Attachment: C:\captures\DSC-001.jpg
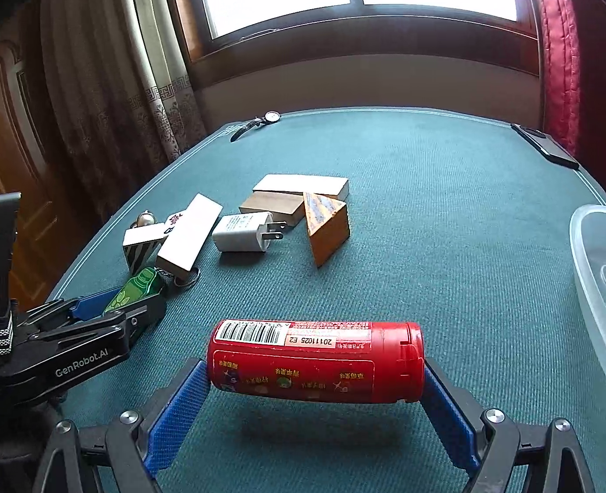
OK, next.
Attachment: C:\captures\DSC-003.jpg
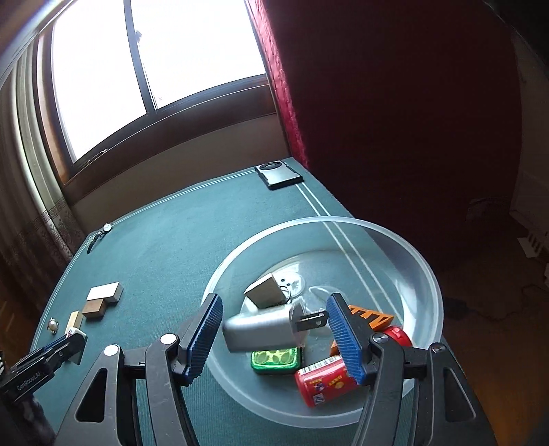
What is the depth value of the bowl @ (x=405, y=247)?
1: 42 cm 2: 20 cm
2

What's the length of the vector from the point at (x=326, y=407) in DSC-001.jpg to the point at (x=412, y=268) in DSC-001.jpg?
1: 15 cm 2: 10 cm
2

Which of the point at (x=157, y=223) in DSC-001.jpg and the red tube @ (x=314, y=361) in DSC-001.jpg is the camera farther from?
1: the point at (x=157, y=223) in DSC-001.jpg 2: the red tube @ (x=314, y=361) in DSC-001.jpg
1

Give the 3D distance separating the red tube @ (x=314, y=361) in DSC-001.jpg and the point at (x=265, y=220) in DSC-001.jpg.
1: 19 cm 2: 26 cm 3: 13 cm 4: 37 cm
3

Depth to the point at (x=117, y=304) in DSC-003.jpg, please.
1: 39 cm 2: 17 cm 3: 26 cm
3

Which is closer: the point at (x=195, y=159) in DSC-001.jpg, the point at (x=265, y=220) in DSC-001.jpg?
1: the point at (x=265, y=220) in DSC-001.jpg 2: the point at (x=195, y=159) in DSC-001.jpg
1

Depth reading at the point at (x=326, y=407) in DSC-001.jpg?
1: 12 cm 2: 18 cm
1

